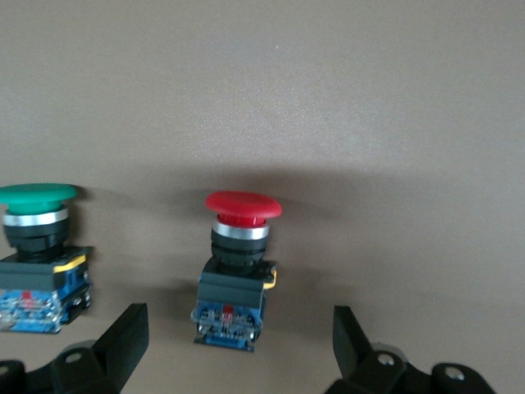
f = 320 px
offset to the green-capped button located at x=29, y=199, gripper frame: left 10.7 cm, up 6.0 cm, forward 0.1 cm
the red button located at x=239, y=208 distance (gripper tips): 5.6 cm
